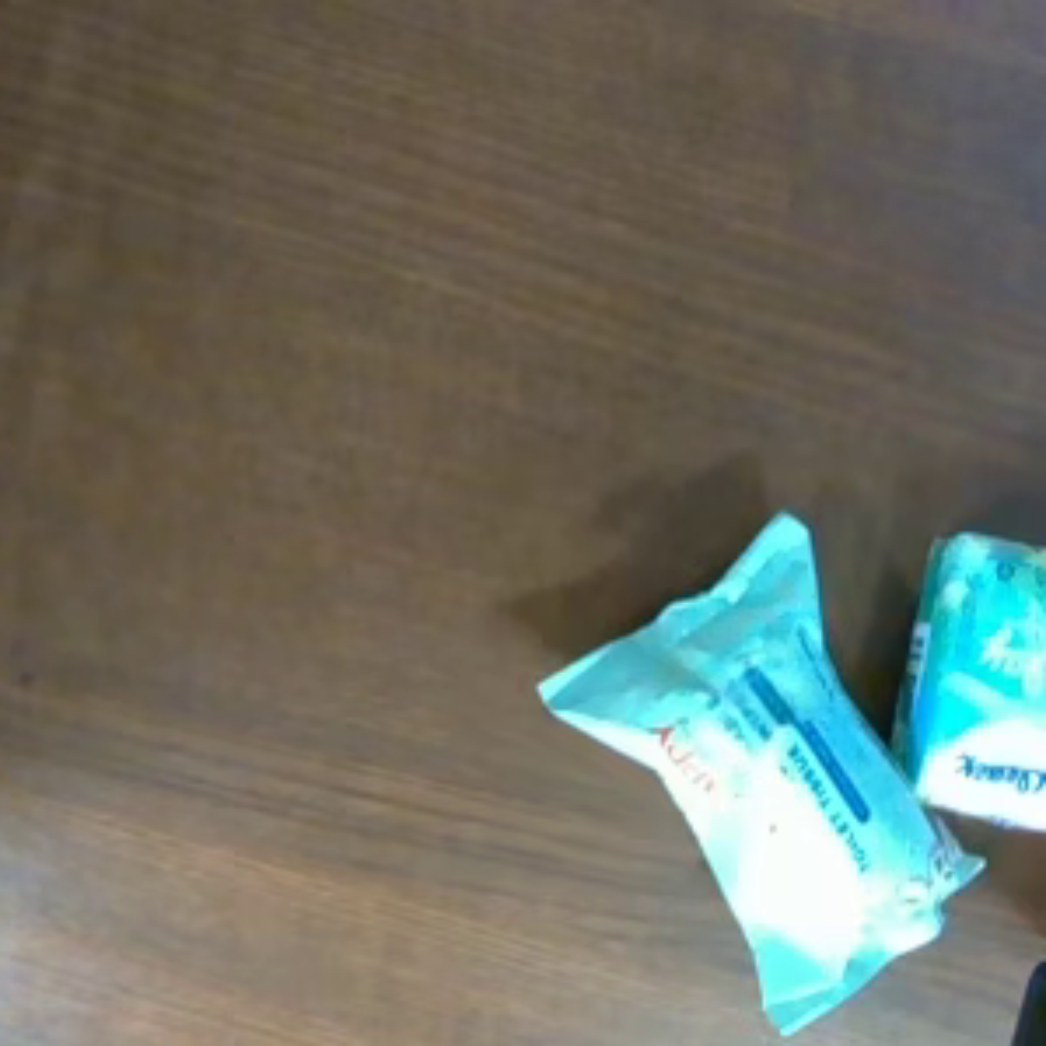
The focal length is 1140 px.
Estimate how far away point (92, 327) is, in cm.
33.7
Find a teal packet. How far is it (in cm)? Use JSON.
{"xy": [711, 697], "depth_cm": 30.1}
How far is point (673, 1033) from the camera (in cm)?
35.4
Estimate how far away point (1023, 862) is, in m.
0.345
